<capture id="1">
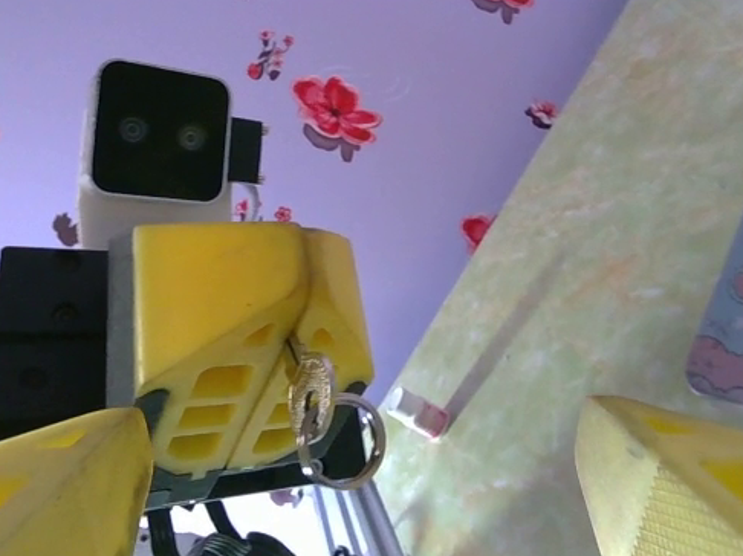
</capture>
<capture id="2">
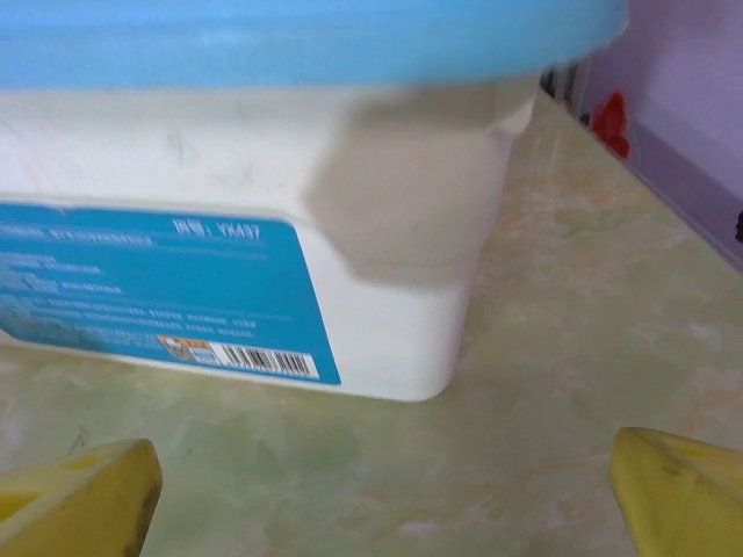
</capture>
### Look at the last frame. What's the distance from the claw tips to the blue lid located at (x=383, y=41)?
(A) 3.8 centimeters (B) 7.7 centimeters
B

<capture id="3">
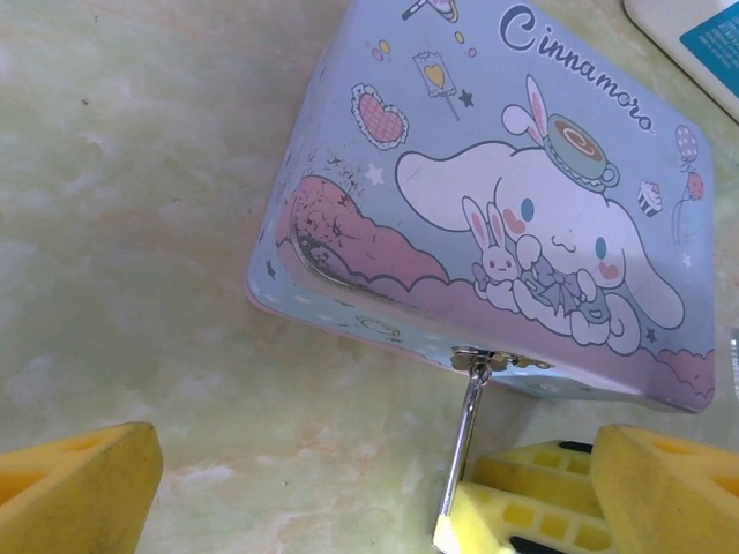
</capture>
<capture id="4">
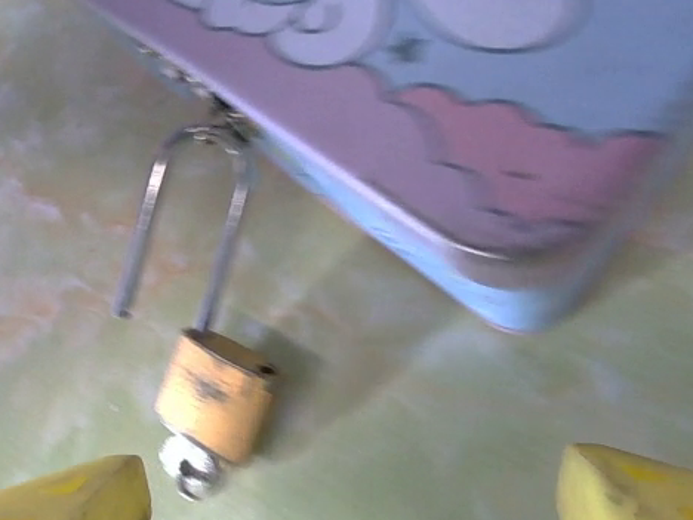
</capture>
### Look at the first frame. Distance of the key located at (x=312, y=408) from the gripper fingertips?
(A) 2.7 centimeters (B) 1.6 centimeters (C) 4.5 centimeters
A

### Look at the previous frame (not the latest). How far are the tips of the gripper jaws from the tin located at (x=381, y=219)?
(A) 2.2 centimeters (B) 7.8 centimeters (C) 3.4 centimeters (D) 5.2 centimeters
D

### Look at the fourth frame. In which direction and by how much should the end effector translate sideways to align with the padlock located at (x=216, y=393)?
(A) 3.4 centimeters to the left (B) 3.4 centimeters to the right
A

